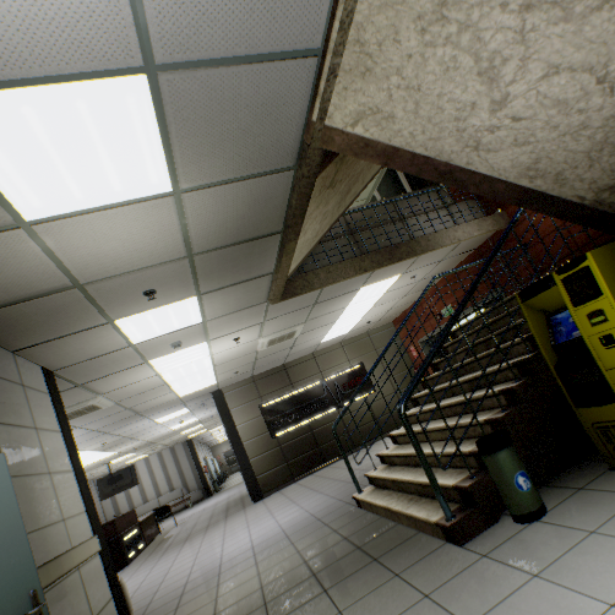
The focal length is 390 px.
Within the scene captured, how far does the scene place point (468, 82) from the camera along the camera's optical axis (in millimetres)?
2435

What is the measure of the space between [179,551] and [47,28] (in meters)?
9.25

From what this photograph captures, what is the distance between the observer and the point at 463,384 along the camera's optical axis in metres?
4.56

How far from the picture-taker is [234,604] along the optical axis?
3788 mm

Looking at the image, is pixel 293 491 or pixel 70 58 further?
pixel 293 491

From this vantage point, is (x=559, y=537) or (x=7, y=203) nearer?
(x=559, y=537)

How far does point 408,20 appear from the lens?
86.7 inches

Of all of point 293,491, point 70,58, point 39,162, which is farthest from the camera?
point 293,491

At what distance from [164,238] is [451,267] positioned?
7.38 m

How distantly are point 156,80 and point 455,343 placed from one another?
5.09m

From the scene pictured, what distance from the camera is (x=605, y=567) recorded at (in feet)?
6.07

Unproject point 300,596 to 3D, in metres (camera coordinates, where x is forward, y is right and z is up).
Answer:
(3.26, -0.06, -2.53)

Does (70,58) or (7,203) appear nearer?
(70,58)

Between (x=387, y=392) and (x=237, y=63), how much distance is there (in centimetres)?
1105

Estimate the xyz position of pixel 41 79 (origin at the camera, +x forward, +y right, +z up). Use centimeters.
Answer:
(205, -125, 107)

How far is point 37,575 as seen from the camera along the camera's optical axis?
2737mm

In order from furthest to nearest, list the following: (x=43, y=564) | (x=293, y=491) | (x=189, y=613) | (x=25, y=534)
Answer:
(x=293, y=491) → (x=189, y=613) → (x=43, y=564) → (x=25, y=534)

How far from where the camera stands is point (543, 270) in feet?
23.4

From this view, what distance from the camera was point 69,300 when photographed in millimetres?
3897

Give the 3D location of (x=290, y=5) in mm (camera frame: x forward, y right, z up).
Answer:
(2159, -73, 1541)

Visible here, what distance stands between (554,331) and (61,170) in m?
3.72

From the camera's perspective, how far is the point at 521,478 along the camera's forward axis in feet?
8.95

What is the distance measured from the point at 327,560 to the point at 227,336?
4.11m
